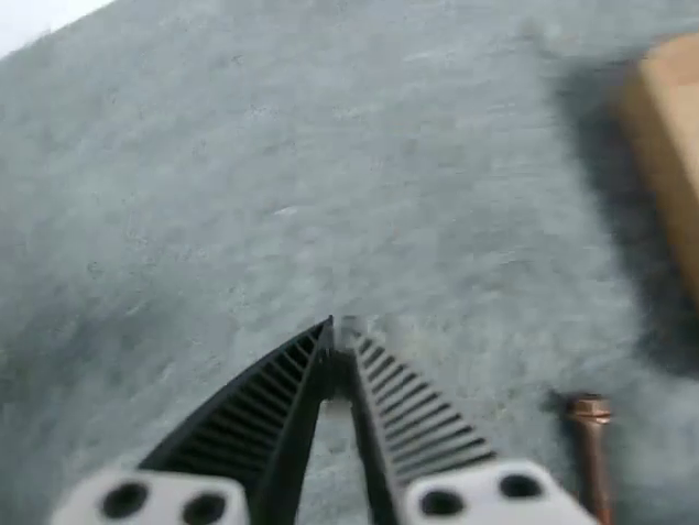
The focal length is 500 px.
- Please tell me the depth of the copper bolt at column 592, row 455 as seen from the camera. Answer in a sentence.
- It's about 0.22 m away.
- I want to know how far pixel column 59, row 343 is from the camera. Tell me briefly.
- Maybe 0.26 m.
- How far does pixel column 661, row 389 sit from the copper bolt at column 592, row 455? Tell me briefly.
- About 0.05 m.
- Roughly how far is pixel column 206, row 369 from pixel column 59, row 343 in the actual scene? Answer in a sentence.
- They're about 0.08 m apart.
